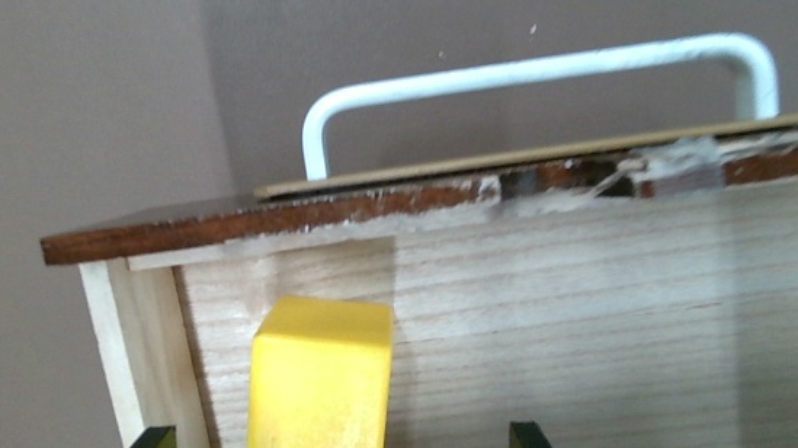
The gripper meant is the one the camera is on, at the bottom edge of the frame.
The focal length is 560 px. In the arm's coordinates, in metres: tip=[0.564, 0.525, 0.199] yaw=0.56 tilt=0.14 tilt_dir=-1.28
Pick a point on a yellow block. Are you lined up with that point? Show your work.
Yellow block: pixel (321, 351)
Going straight down, the gripper lands at: (351, 387)
Gap right in the image ≈ -0.010 m
Gap up in the image ≈ 0.013 m
Image right, in the arm's axes = (cos(yaw), sin(yaw)) = (cos(0.56), sin(0.56)) = (0.847, 0.531)
Image up, in the arm's axes = (-sin(yaw), cos(yaw)) = (-0.531, 0.847)
Move = gap right × image right + gap up × image up = -0.010 × (0.847, 0.531) + 0.013 × (-0.531, 0.847) = (-0.015, 0.006) m
Goal = tip + move = (0.564, 0.525) + (-0.015, 0.006) = (0.549, 0.531) m
Distance to move = √((-0.015)² + 0.006²) = 0.016 m
Lined up (within 0.02 m)? 0.016 < 0.02, so yes
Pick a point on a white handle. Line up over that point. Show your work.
White handle: pixel (750, 60)
Going straight down, the gripper lands at: (351, 387)
Gap right in the image ≈ 0.136 m
Gap up in the image ≈ 0.106 m
Image right, in the arm's axes = (cos(yaw), sin(yaw)) = (cos(0.56), sin(0.56)) = (0.847, 0.531)
Image up, in the arm's axes = (-sin(yaw), cos(yaw)) = (-0.531, 0.847)
Move = gap right × image right + gap up × image up = 0.136 × (0.847, 0.531) + 0.106 × (-0.531, 0.847) = (0.059, 0.162) m
Goal = tip + move = (0.564, 0.525) + (0.059, 0.162) = (0.623, 0.687) m
Distance to move = √(0.059² + 0.162²) = 0.172 m
Already lined up (within 0.02 m)? 0.172 ≥ 0.02, so no
